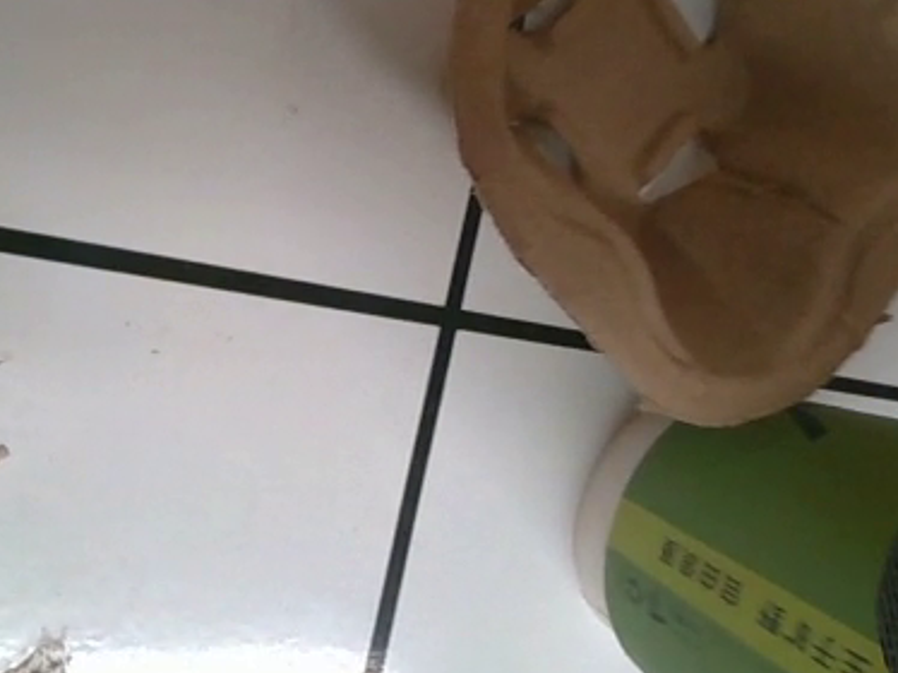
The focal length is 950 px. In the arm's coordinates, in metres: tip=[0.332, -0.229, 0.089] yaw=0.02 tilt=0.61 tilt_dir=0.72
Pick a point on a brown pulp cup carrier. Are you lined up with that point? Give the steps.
Brown pulp cup carrier: pixel (731, 287)
Spot straight below the gripper: (198, 381)
Offset right in the image ≈ 0.095 m
Offset up in the image ≈ 0.014 m
Image right, in the arm's axes = (cos(yaw), sin(yaw)) = (cos(0.02), sin(0.02)) = (1.000, 0.020)
Image up, in the arm's axes = (-sin(yaw), cos(yaw)) = (-0.020, 1.000)
Move = offset right * image right + offset up * image up = 0.095 * (1.000, 0.020) + 0.014 * (-0.020, 1.000) = (0.095, 0.016) m
Target = tip + move = (0.332, -0.229) + (0.095, 0.016) = (0.427, -0.213) m
Distance to move = sqrt(0.095^2 + 0.016^2) = 0.096 m
Lined up (within 0.02 m)? 0.096 >= 0.02, so no
